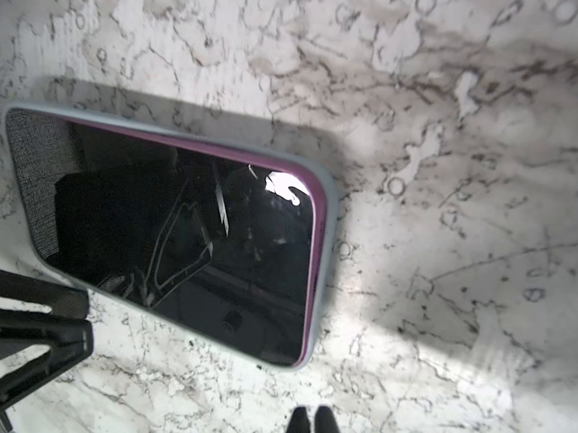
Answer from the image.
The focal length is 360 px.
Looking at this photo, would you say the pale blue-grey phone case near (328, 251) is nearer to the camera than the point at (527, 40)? no
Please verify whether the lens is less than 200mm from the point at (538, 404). yes
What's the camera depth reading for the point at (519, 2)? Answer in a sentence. I'd say 85mm.
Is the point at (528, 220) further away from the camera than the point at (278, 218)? no
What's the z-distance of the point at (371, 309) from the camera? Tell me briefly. Depth: 119mm.
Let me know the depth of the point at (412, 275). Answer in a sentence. It's about 110mm away.
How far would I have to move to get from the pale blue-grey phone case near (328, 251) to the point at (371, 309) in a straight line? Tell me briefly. Just about 24mm.
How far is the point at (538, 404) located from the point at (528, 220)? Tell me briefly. roughly 54mm
